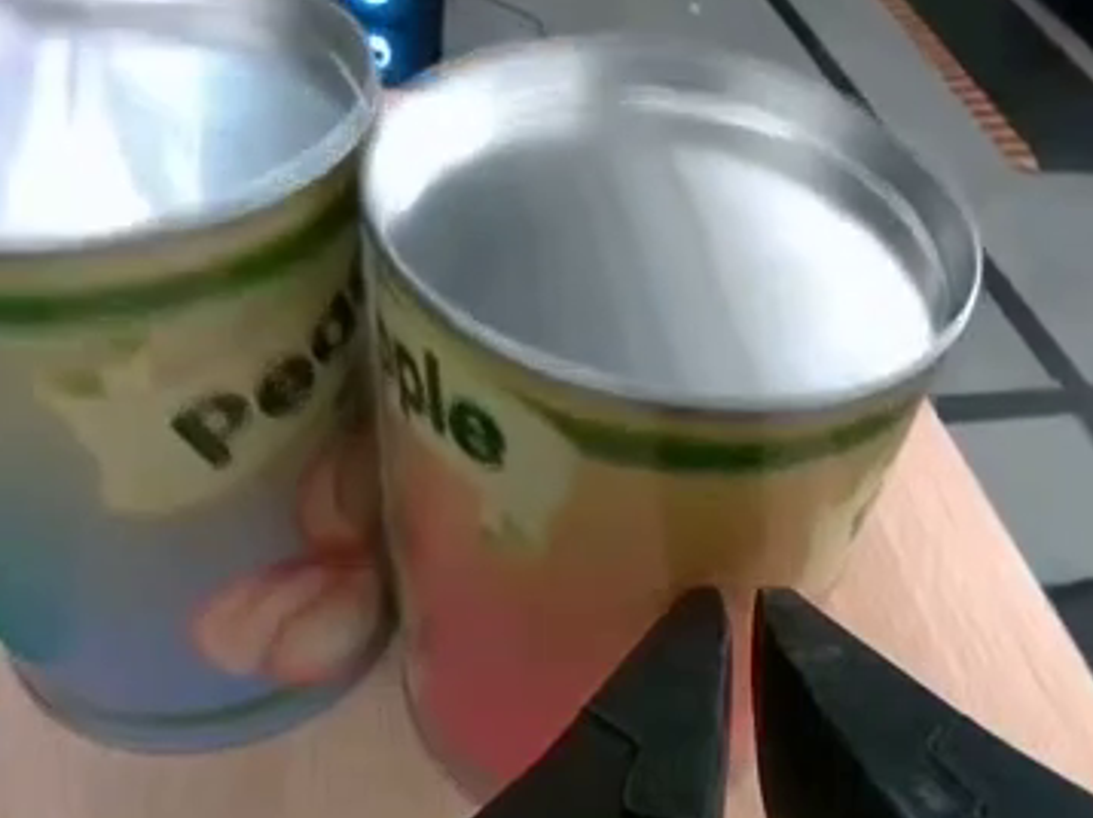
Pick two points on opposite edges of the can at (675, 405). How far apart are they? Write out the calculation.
Actual size: about 6.4 cm
Opposite edges: (379, 428), (923, 386)
Size in the image = sqrt((923 - 379)^2 + (428 - 386)^2) = 546 px
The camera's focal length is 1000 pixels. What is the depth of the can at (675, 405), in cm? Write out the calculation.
Depth = focal length * actual size / size in the image = 1000 * 6.4 / 546 = 11.7 cm
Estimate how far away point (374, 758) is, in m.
0.160
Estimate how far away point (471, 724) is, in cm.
14.5
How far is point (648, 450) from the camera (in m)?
0.100
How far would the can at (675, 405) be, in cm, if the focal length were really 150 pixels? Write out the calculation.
Depth = focal length * actual size / size in the image = 150 * 6.4 / 546 = 1.8 cm
